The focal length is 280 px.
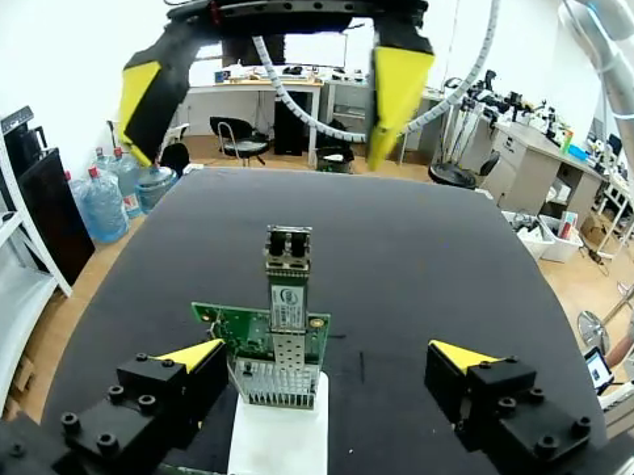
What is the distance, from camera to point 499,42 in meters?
1.819

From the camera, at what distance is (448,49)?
2.056m

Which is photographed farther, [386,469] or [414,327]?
[414,327]

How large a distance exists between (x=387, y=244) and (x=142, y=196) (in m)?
1.447

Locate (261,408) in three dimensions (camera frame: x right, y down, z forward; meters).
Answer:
(-0.048, 0.145, 0.199)

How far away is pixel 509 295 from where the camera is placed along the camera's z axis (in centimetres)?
32.2

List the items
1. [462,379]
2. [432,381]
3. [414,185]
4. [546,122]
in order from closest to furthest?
[462,379] → [432,381] → [414,185] → [546,122]

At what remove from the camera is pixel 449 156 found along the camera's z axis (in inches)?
90.09

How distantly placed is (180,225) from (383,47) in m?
0.395

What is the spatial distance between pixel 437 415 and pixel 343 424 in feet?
0.300

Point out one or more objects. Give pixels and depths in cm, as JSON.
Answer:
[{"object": "upright optical module", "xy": [288, 274], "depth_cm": 10.9}]

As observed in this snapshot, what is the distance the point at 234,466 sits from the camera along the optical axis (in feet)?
0.510

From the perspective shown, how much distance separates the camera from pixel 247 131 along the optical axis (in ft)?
5.791

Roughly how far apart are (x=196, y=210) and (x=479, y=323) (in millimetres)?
457

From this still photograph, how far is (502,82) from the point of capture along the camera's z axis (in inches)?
81.15

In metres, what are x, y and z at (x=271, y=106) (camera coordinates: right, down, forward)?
(-0.473, -1.329, 2.565)

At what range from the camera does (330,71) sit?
2.211 metres

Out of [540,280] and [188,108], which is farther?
[188,108]
